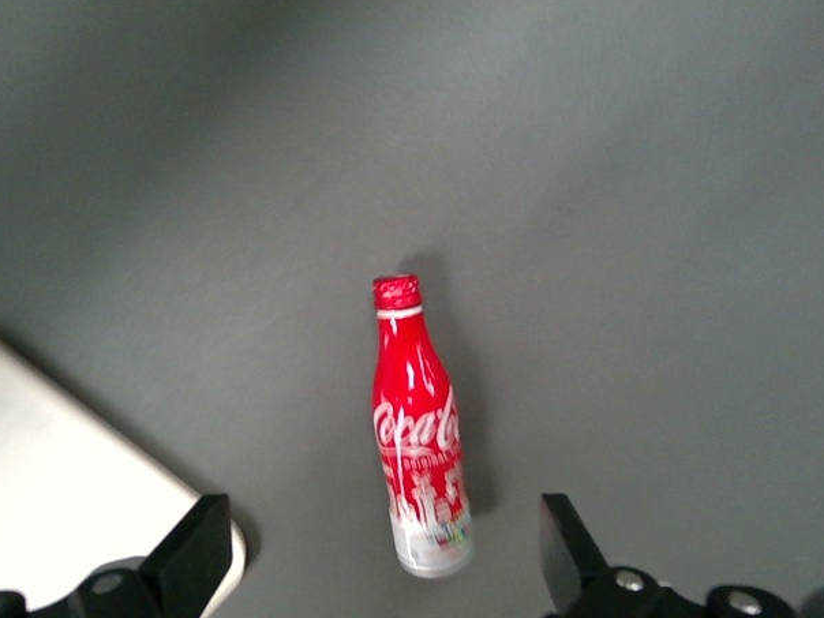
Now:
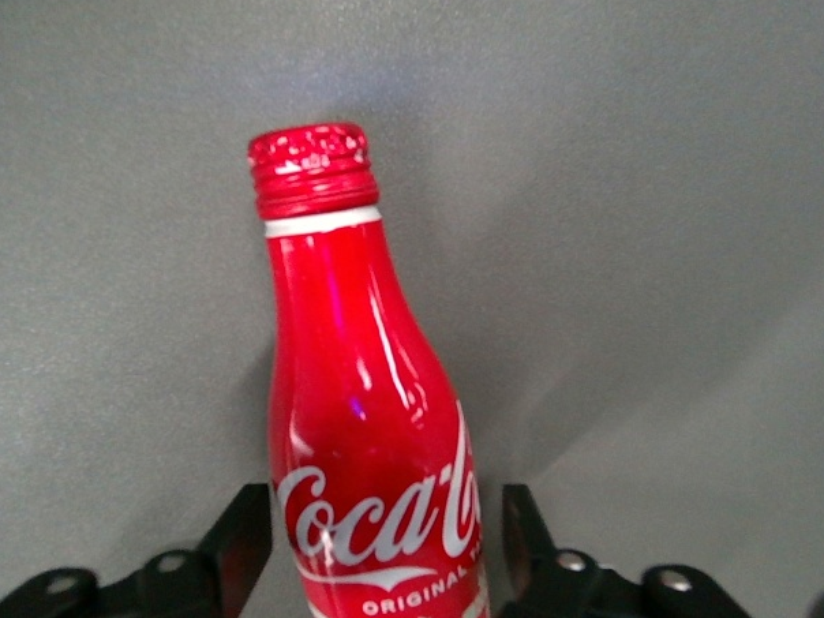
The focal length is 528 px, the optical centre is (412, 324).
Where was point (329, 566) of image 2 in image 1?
[391, 443]
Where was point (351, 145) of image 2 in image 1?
[410, 285]
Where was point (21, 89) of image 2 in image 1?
[284, 249]
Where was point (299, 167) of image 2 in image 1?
[391, 294]
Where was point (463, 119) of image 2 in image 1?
[463, 260]
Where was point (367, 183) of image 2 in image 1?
[416, 295]
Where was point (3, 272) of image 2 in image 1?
[270, 318]
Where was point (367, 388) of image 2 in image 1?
[411, 375]
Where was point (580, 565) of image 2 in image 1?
on the gripper
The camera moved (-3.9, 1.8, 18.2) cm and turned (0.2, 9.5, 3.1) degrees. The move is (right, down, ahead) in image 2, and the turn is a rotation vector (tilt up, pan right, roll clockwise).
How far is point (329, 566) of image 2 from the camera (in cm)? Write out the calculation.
Match in image 1: (391, 443)
Lens distortion: small
Without the rotation = (391, 443) rotated by (-0.2, -9.5, -3.1) degrees = (309, 451)
Parallax in y = 451 - 566 = -115 px
Pixels from centre = 451 - 324 = 127 px
Depth = (focal length * move down - pixels from centre * move ahead) / parallax = (528 * 1.8 - 127 * 18.2) / (-115) = (950.4 - 2311.4) / (-115) = -1361 / (-115) = 11.8 cm
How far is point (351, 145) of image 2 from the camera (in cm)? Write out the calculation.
Match in image 1: (410, 285)
Lens distortion: small
Without the rotation = (410, 285) rotated by (-0.2, -9.5, -3.1) degrees = (320, 289)
Parallax in y = 289 - 145 = 144 px
Pixels from centre = 289 - 324 = -35 px
Depth = (focal length * move down - pixels from centre * move ahead) / parallax = (528 * 1.8 - (-35) * 18.2) / 144 = (950.4 - (-637)) / 144 = 1587.4 / 144 = 11.0 cm
